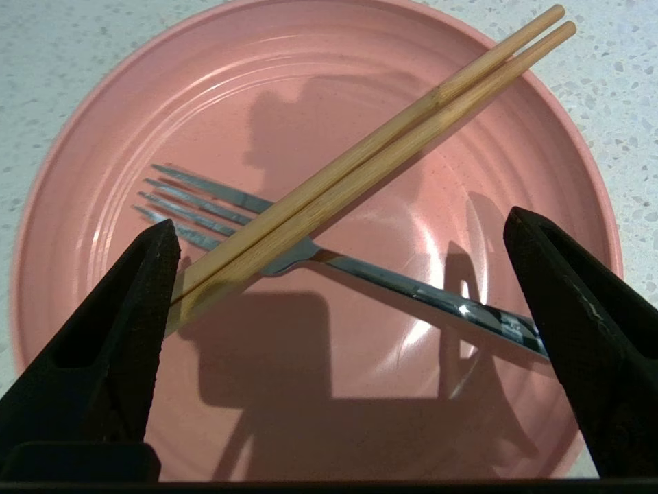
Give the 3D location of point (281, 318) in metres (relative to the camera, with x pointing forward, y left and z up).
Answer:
(0.162, 0.018, -0.026)

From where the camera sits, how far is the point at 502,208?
0.520 feet

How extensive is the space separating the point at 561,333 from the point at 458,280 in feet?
0.184

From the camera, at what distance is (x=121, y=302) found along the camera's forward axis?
93mm

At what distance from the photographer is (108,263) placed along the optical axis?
0.169 m

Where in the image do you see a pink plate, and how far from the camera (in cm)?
(312, 384), 15.7 cm

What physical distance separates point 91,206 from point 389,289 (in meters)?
0.118

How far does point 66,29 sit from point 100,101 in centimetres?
7.2

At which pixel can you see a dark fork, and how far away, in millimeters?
(408, 288), 143 millimeters

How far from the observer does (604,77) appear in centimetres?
17.3

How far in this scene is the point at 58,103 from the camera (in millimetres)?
192

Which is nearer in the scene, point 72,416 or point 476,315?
point 72,416

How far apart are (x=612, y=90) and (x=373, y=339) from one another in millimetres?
128

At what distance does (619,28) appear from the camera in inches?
6.91

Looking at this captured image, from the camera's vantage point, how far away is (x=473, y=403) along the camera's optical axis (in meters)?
0.150

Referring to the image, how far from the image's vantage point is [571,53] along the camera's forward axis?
17.6cm

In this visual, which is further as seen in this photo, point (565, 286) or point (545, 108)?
point (545, 108)

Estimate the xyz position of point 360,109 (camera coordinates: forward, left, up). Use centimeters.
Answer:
(17.1, -1.2, 5.2)

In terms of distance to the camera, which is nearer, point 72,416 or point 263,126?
point 72,416
